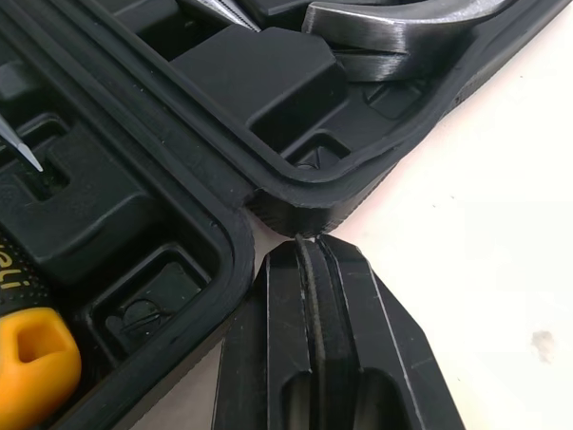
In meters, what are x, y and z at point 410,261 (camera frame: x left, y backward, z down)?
(-0.037, -0.112, 0.014)

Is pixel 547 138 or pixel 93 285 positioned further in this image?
pixel 547 138

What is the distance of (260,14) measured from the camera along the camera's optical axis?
0.396 feet

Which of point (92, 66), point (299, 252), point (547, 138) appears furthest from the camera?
point (547, 138)

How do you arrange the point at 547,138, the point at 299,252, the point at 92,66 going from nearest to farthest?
1. the point at 299,252
2. the point at 92,66
3. the point at 547,138

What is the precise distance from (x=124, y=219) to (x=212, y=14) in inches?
2.97

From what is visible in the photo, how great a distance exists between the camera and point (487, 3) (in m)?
0.12

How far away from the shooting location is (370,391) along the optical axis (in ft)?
0.19

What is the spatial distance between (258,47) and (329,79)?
0.94 inches

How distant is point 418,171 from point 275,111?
2.16 inches

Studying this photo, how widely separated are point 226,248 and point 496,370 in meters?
0.08

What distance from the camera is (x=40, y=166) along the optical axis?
0.10 metres

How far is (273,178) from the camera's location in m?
0.09

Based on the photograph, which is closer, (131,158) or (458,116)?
(131,158)

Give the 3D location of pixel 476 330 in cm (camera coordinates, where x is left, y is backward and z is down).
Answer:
(-5.3, -10.4, 3.2)

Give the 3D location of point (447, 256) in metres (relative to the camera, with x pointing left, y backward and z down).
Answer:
(-0.049, -0.114, 0.013)

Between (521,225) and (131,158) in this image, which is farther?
(521,225)

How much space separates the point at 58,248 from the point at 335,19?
10.4cm

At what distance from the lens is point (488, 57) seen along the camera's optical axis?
116mm

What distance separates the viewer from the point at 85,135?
0.10m

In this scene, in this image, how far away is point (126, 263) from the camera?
0.324ft

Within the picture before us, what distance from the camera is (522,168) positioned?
0.432 feet

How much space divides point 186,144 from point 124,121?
0.063ft
